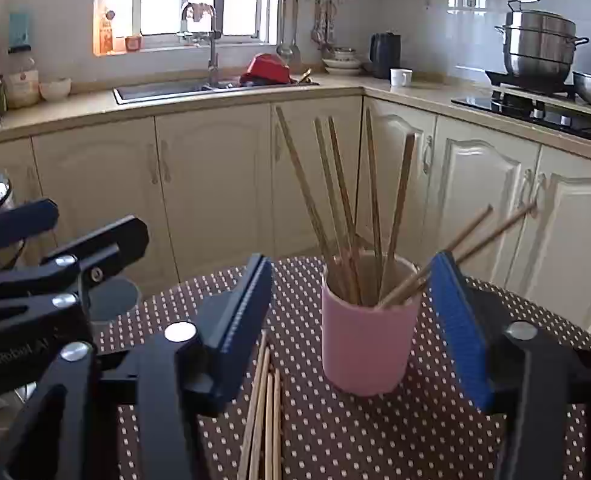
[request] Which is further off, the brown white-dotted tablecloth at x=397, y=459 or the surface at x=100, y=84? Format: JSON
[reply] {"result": "surface at x=100, y=84"}
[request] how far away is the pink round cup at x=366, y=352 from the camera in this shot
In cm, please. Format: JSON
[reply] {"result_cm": 28.8}
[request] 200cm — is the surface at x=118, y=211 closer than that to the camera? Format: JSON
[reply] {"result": true}
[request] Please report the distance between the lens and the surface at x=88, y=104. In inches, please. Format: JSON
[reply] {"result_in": 43.8}
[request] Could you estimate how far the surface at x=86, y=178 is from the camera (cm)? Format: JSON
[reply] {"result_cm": 107.1}
